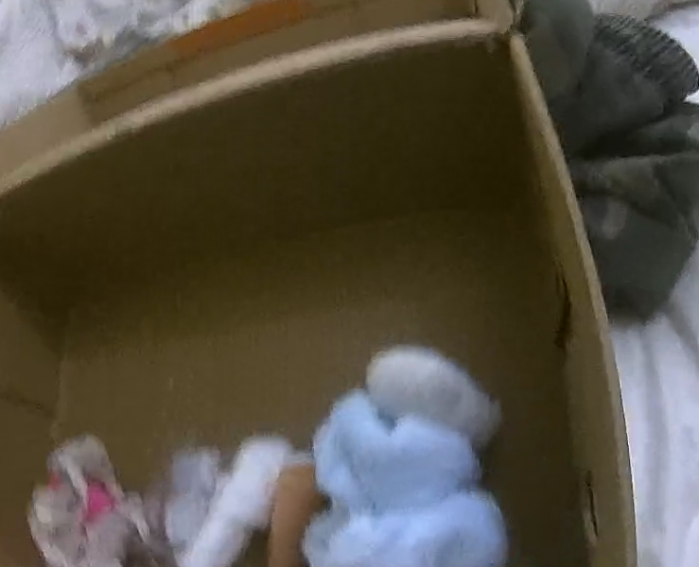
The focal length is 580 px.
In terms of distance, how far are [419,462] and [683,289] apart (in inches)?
7.19

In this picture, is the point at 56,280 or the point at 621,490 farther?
the point at 56,280

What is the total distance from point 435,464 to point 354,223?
5.95 inches

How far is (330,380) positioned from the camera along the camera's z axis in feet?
0.866

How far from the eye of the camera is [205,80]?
39.0 centimetres

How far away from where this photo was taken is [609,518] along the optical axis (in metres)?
0.137

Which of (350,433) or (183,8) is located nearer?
(350,433)

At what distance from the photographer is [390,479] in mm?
177

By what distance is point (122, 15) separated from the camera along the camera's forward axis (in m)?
0.687

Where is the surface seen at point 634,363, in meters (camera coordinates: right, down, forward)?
(0.136, 0.029, 0.252)

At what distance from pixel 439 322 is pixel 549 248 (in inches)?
2.66

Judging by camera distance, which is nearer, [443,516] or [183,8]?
[443,516]

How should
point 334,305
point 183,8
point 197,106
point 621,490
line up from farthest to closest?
point 183,8 > point 334,305 > point 197,106 > point 621,490

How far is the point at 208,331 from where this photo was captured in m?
0.300

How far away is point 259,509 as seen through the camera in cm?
21.8

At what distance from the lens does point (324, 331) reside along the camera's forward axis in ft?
0.911

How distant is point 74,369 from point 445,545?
0.252 m

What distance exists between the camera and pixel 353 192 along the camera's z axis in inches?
10.98

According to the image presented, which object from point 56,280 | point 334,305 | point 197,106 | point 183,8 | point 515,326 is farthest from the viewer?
point 183,8

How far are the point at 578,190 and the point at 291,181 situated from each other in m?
0.134

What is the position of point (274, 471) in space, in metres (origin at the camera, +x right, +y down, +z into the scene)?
(-0.030, 0.076, 0.225)

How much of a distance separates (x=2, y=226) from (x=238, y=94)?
0.153 m

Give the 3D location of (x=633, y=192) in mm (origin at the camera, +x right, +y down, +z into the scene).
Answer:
(131, -49, 247)
